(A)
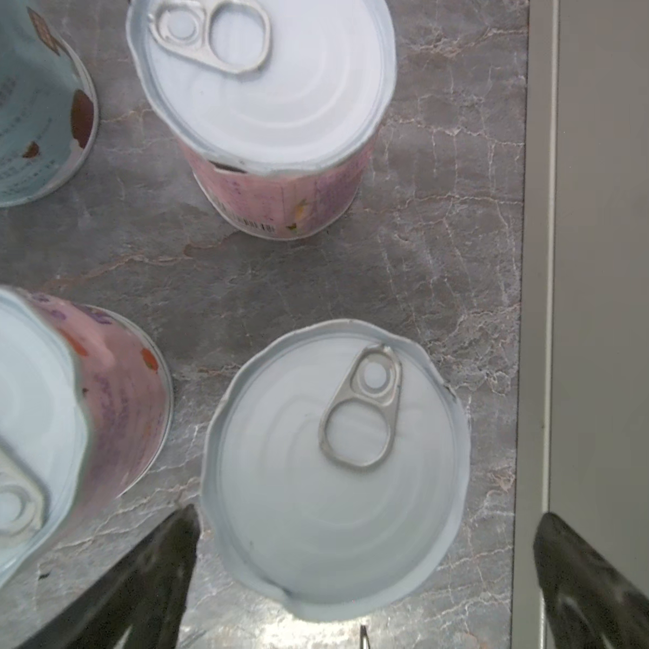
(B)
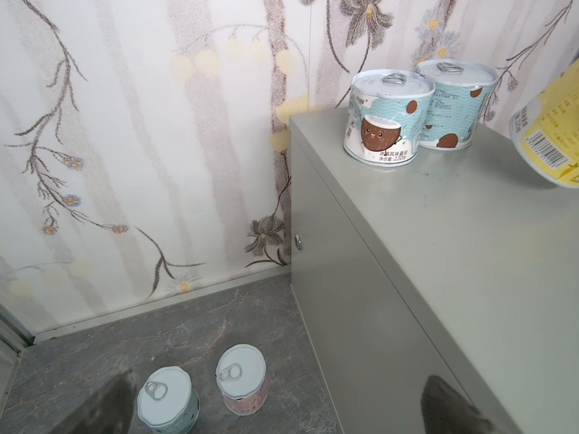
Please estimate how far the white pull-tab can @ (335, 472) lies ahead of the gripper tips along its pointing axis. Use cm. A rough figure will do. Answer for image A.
1 cm.
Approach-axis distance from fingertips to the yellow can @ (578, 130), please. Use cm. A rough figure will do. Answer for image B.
14 cm.
